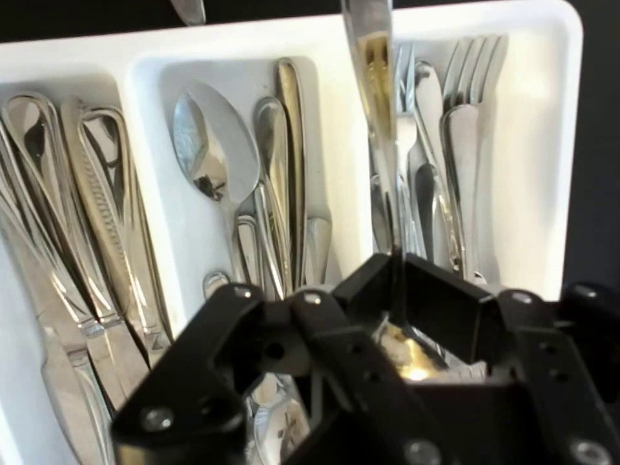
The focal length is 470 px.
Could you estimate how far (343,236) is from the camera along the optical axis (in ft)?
0.797

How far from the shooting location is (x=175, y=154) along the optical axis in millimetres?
226

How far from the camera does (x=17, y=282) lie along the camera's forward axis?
229 millimetres

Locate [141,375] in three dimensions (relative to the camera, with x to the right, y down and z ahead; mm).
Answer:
(-91, 77, 254)

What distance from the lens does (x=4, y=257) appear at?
0.221m

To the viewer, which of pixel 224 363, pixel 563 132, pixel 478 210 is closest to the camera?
pixel 224 363

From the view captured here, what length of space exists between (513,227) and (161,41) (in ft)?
0.629

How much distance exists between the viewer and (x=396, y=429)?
73mm

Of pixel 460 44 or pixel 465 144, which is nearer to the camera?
pixel 460 44

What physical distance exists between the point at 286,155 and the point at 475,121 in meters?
0.099

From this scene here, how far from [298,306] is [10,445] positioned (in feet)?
0.623

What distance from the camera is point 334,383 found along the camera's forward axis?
0.088 meters

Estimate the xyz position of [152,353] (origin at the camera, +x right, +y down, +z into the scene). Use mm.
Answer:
(-83, 64, 249)

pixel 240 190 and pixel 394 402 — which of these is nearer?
pixel 394 402

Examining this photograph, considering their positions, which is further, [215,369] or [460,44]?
[460,44]

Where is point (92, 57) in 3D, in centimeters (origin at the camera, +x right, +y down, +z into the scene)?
(-8.2, -6.6, 17.9)

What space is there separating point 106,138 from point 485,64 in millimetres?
182

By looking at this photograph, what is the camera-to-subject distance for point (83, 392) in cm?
25.5

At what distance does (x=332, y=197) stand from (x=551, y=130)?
0.105 m

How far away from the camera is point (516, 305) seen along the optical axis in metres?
0.125

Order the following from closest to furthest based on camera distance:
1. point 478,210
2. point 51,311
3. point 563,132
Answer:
point 563,132
point 51,311
point 478,210

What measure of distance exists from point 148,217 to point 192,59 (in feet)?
0.227

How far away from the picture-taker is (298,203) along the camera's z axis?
243 millimetres
